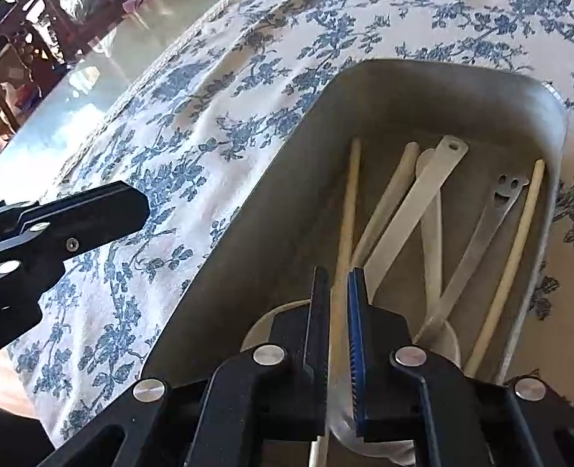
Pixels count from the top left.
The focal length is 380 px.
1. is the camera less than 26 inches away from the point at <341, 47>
yes
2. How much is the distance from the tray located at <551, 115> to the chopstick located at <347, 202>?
The distance separating the tray located at <551, 115> and the chopstick located at <347, 202> is roughly 4.4 inches.
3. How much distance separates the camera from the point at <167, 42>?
From the viewpoint of this photo, the point at <167, 42> is 18.9 inches away.
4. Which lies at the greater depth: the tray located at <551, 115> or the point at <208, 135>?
Comparing the tray located at <551, 115> with the point at <208, 135>, the object at greater depth is the point at <208, 135>.
